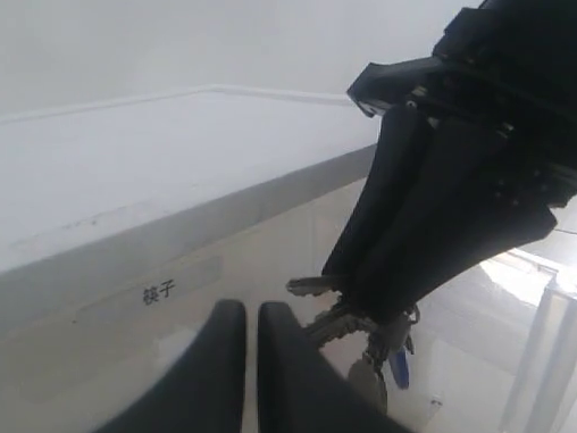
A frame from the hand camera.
(1) Taking depth into account, what's the distance between the spot at pixel (386,36) and the small printed label at (157,293) in cm? Just the number.
Solution: 84.8
(2) How far would I have to move to get from the spot at pixel (538,114) to the spot at pixel (374,244) in a straight line in cm? Just the number.
Solution: 6.4
(3) depth from camera for the small printed label at (157,293)
(Unit: cm) Just the number.
Solution: 19.9
(4) I need to know which is nearer the camera, the spot at pixel (374,244) or the spot at pixel (275,180).
Solution: spot at pixel (374,244)
(5) What is the depth separation between the spot at pixel (491,102) and the spot at pixel (21,78), the farther of the two in cm? Just the number.
Solution: 33.5
